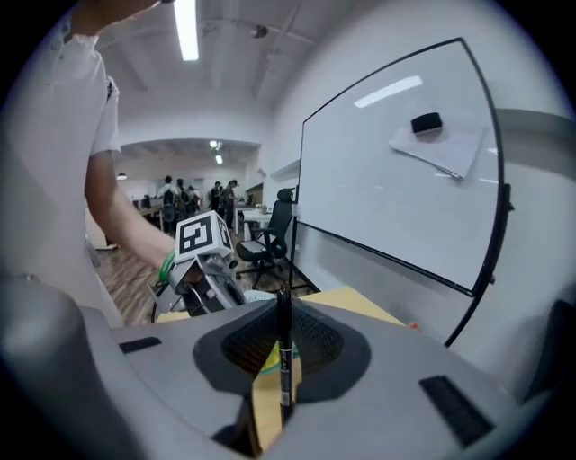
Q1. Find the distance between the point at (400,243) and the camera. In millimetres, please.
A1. 418 mm

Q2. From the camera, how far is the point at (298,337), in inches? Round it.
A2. 4 in

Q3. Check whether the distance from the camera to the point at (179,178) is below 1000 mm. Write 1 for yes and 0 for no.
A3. 0

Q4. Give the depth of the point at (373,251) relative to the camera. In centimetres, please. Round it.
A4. 53 cm

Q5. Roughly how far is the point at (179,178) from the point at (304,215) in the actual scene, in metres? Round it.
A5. 4.28 m

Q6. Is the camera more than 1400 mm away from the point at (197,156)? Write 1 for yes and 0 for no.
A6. 1

